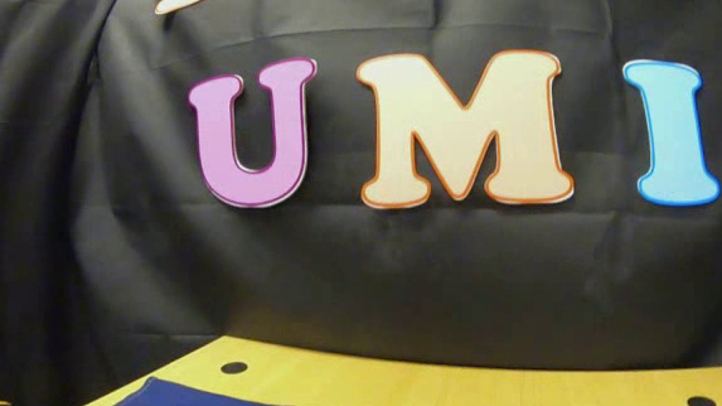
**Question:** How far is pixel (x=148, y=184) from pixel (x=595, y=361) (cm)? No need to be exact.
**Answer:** about 102 cm

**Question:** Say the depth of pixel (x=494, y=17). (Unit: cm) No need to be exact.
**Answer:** about 66 cm

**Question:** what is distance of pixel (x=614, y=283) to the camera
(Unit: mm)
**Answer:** about 614 mm

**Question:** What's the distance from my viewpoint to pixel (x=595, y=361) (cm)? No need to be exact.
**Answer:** about 63 cm

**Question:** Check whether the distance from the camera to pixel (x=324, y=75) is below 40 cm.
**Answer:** no

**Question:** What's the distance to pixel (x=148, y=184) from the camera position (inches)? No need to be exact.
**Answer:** about 32 in

